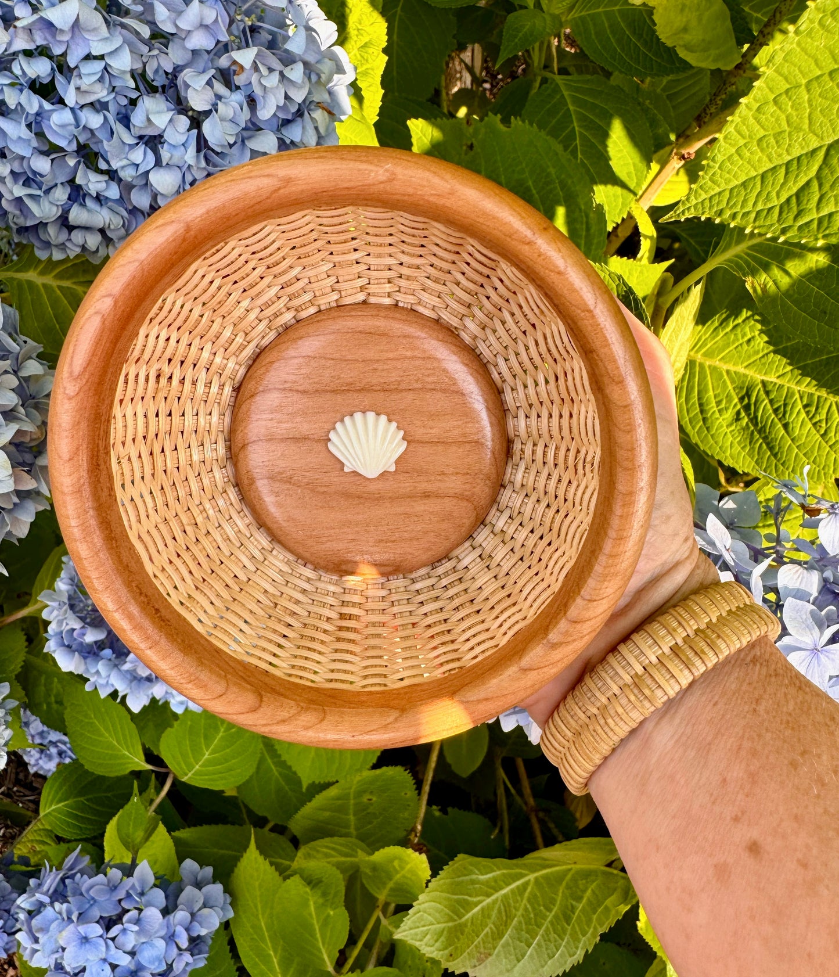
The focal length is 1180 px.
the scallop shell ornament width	1 inch
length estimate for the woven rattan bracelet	3 inches
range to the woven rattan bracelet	13 inches
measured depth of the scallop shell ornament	14 inches
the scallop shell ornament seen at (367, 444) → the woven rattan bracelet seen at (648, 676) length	4 inches
